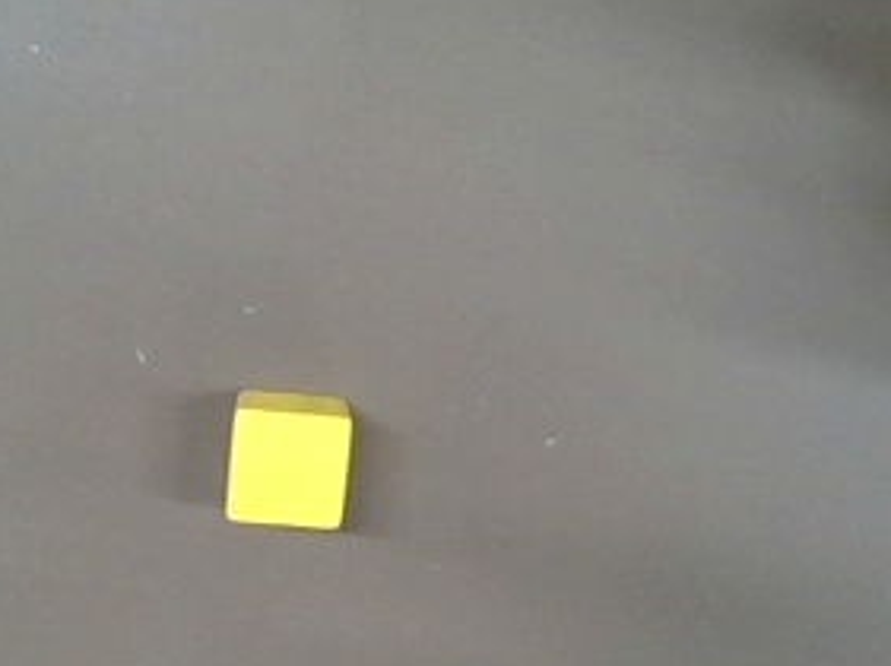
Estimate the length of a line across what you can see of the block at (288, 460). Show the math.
True span ≈ 5.1 cm
Opposite edges: (230, 455), (350, 466)
Span in pixels = √((350 − 230)² + (466 − 455)²) = 121 px
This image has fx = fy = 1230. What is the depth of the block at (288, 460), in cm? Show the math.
Depth = focal length × true span ÷ span in pixels = 1230 × 5.1 ÷ 121 = 51.8 cm
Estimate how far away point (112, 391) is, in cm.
56.6
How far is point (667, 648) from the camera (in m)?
0.585
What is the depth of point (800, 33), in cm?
53.0
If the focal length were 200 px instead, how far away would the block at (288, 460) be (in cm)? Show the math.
Depth = focal length × true span ÷ span in pixels = 200 × 5.1 ÷ 121 = 8.4 cm
